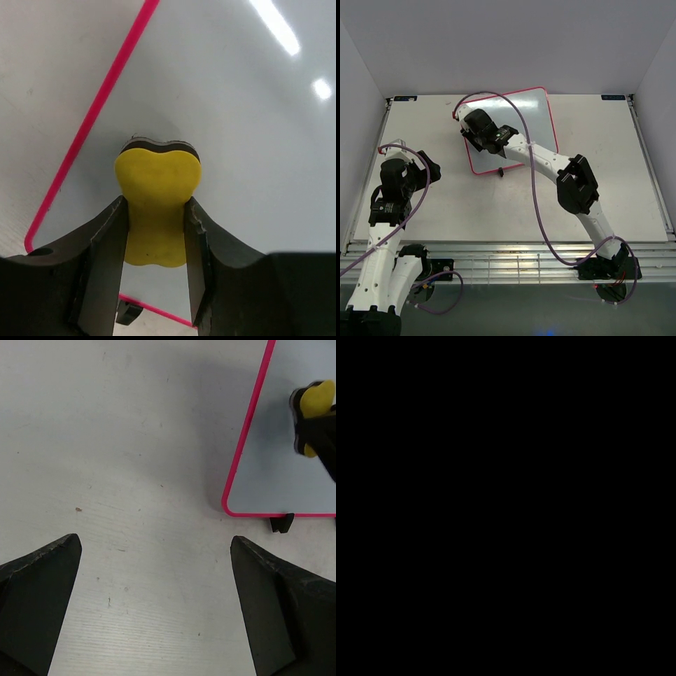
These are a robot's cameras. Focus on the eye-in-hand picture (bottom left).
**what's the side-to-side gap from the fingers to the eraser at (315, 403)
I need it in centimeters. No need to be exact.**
Measured sideways from the fingers, the position of the eraser at (315, 403) is 15cm to the right.

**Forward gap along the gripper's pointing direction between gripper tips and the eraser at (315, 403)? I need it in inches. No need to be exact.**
Along the gripper's pointing direction, the eraser at (315, 403) lies ahead of the fingertips by 6in.

